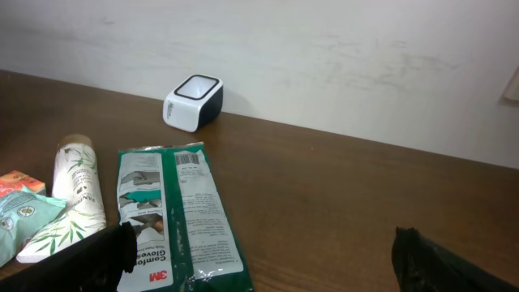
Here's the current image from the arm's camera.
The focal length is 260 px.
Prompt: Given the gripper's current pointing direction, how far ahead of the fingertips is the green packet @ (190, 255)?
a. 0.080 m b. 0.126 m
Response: b

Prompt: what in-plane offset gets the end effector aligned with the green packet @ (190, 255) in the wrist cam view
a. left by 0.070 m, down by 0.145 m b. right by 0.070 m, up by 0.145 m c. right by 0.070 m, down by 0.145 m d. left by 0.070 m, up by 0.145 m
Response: a

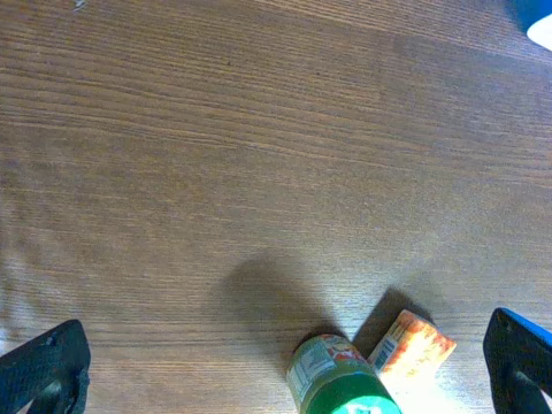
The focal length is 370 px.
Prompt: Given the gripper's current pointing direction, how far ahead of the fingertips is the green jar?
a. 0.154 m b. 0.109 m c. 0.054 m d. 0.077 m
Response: b

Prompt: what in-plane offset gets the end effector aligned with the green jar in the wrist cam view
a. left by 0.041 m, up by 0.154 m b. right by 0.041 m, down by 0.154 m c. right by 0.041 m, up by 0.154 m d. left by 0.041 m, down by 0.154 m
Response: b

